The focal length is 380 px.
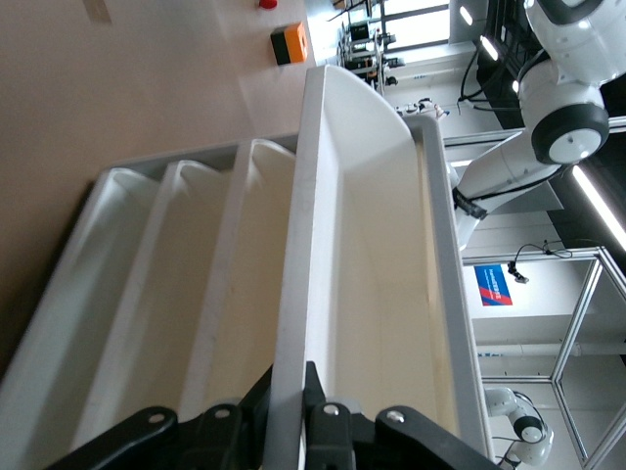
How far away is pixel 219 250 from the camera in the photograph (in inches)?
9.11

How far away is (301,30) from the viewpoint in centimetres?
85.8

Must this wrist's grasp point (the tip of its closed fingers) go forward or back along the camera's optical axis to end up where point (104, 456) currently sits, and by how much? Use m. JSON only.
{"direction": "back", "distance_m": 0.068}

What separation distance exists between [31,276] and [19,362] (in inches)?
2.35

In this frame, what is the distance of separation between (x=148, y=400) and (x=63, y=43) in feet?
0.94

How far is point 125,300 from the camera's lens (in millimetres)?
241

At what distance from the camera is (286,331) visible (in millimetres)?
144

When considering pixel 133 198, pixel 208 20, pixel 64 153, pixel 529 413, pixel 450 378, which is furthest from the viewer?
pixel 529 413

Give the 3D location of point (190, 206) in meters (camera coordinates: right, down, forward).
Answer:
(-0.100, -0.026, 0.302)

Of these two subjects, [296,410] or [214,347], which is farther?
[214,347]

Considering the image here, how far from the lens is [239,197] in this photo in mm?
250

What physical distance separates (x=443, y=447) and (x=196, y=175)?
0.871 ft

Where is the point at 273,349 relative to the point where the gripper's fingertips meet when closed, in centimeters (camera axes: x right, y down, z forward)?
(-1.8, 1.1, 9.0)

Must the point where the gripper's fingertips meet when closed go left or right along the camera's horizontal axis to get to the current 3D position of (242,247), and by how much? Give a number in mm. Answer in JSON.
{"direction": "left", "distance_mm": 37}

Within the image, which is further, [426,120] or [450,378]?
[426,120]

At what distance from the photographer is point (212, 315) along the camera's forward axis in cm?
21.0

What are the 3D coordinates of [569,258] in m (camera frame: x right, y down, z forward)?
(1.164, 0.086, 1.724)

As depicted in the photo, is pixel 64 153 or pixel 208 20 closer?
pixel 64 153

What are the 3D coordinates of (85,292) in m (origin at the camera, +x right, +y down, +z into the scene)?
(-0.171, 0.039, 0.279)

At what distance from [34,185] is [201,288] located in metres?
0.14

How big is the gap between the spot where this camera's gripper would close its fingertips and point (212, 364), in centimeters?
5.5

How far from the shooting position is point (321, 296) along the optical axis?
0.763ft

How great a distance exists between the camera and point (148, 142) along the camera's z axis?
40.2 centimetres

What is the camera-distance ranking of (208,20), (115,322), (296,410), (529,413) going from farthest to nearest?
(529,413) → (208,20) → (115,322) → (296,410)

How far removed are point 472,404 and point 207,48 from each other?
56.9 cm

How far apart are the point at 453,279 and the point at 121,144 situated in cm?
32.6

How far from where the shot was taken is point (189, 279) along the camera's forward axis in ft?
0.92
